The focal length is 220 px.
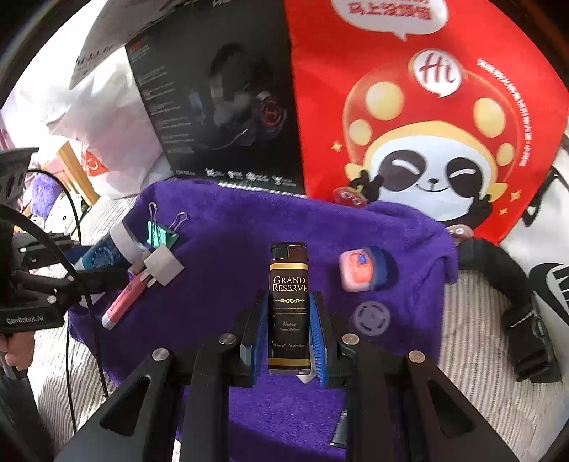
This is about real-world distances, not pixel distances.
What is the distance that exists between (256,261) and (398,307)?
0.415ft

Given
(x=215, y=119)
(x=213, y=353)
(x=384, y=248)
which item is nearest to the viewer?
(x=213, y=353)

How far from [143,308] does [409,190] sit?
266 mm

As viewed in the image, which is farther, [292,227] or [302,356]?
[292,227]

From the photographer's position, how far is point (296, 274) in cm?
12.6

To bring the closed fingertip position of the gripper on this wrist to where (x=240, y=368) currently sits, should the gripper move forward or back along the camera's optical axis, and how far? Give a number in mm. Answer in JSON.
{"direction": "back", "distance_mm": 61}

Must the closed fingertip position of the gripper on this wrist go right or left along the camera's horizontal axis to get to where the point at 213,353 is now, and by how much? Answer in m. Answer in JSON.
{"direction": "left", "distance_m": 0.028}

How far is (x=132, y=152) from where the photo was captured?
23.7 centimetres

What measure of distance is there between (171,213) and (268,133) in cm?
15.0

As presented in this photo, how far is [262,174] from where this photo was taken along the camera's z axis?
238 millimetres

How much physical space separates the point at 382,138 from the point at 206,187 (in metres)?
0.18

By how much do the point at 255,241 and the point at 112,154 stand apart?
0.25m

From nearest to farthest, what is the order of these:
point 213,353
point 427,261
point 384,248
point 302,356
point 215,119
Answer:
point 213,353 → point 302,356 → point 427,261 → point 384,248 → point 215,119

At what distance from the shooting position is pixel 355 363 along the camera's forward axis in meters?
0.07

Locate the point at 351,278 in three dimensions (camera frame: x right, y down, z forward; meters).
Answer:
(0.046, 0.027, 0.156)

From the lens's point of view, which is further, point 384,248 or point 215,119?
point 215,119

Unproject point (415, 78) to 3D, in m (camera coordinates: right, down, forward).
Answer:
(0.081, -0.105, 0.093)

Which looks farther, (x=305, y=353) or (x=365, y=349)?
(x=305, y=353)

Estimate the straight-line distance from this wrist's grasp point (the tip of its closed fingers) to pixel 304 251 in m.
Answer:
0.03

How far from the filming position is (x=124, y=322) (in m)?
0.16

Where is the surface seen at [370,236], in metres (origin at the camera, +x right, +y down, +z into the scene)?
(0.067, -0.004, 0.171)

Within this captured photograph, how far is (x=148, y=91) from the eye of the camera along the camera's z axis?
6.93 inches

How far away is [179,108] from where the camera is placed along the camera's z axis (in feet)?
0.63

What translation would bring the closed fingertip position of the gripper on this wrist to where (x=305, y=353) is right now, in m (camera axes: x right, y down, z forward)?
(0.008, 0.022, -0.026)

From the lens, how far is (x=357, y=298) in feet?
0.53

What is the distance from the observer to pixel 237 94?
0.16 metres

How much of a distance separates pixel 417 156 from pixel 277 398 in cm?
20.1
